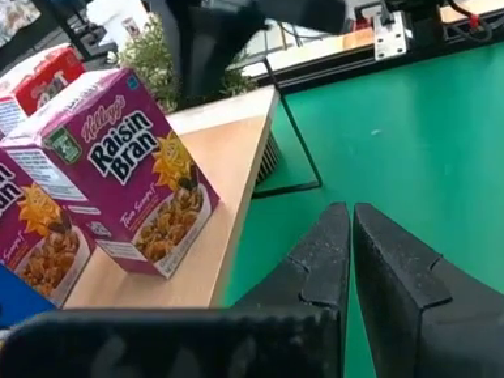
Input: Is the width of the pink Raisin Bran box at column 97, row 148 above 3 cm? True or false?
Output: true
